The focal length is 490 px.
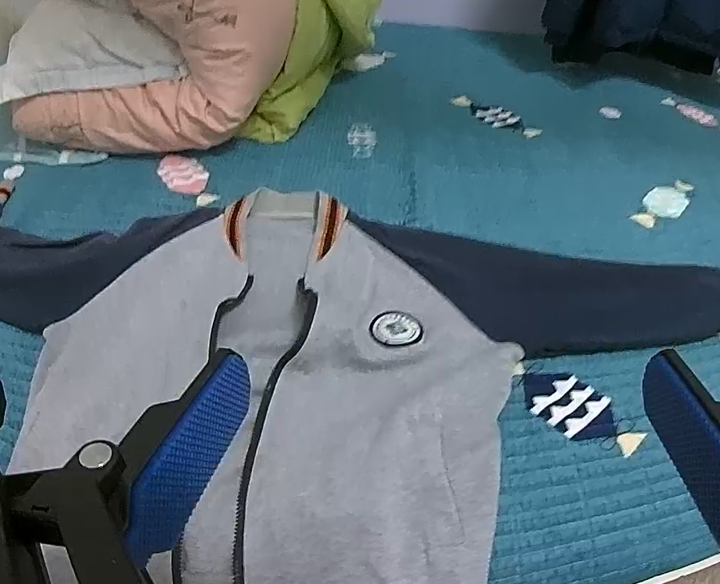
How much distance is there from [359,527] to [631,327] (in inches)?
13.72

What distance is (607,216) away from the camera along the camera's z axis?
61.6cm

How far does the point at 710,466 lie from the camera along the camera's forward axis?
73mm

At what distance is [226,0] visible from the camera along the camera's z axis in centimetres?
54.8

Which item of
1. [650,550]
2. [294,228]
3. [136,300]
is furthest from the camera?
[294,228]

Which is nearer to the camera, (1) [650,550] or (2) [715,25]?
(1) [650,550]

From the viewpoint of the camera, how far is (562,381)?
446 millimetres

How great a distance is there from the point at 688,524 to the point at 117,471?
44.9cm

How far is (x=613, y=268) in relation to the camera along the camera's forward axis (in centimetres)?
53.3

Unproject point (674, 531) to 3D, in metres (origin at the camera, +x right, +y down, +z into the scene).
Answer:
(0.256, 0.224, 0.329)

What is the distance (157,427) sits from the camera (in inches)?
3.54

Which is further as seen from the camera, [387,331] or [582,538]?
[387,331]

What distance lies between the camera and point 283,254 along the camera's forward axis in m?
0.559

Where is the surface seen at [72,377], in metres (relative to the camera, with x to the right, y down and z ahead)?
(-0.277, 0.090, 0.410)

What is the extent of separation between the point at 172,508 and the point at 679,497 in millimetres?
437

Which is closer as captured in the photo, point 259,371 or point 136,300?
point 259,371

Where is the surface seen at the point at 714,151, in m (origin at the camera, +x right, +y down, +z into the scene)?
(0.678, -0.254, 0.744)

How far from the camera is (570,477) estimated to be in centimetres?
37.8

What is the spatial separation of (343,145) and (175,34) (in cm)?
30.4

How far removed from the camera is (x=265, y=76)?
0.635 metres

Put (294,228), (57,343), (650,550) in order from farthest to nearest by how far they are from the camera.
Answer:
1. (294,228)
2. (57,343)
3. (650,550)

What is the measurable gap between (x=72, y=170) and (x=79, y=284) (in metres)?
0.268

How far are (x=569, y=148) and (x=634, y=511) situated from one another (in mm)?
589
